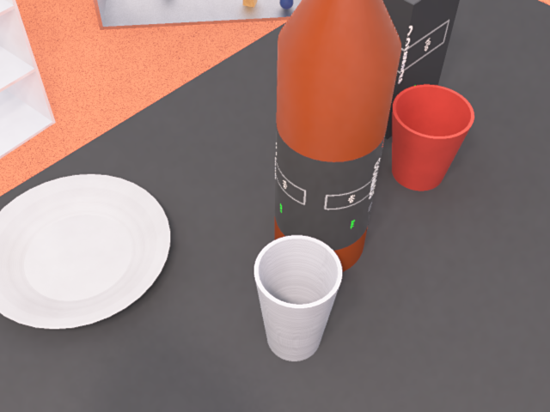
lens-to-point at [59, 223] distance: 26 in
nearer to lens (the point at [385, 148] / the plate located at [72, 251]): the plate located at [72, 251]
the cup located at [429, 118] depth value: 27 in
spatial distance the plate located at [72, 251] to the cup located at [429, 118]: 15 in
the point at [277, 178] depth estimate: 22 in
